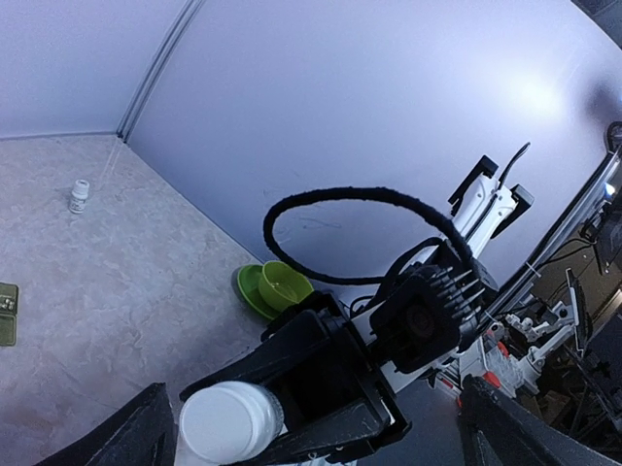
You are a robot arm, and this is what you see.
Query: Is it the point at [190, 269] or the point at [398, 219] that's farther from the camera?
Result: point at [398, 219]
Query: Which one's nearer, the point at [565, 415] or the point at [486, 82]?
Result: point at [486, 82]
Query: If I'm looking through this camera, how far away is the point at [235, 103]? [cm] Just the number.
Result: 75.8
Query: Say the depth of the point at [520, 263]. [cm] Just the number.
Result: 67.7
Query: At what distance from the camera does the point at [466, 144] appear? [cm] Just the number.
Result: 65.6
